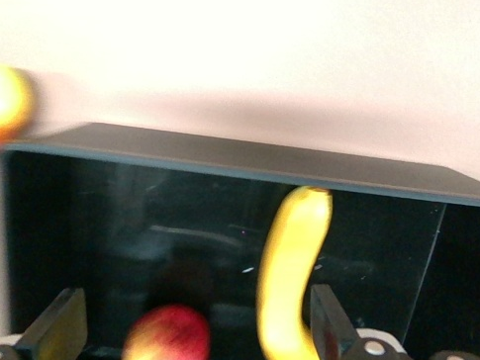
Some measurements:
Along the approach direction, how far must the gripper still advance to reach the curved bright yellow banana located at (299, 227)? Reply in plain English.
Roughly 4.9 in.
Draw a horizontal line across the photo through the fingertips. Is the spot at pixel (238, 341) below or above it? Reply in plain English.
The spot at pixel (238, 341) appears below the fingertips in the photo.
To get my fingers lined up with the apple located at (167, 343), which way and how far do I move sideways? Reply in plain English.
From here, 1.3 in left.
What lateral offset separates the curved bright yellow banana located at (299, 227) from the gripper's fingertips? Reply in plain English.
Probably 2.6 in right.
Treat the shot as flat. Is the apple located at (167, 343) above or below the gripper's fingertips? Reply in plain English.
The apple located at (167, 343) appears below the gripper's fingertips in the shot.
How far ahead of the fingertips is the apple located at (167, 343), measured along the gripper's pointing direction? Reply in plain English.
About 4.8 in.
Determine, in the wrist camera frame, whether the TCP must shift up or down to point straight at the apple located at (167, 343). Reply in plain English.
Needs to go down.
